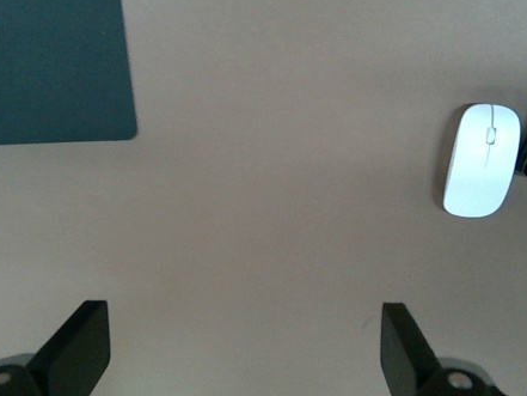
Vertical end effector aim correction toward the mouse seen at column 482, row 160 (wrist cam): Up
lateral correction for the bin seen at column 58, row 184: Not in the image
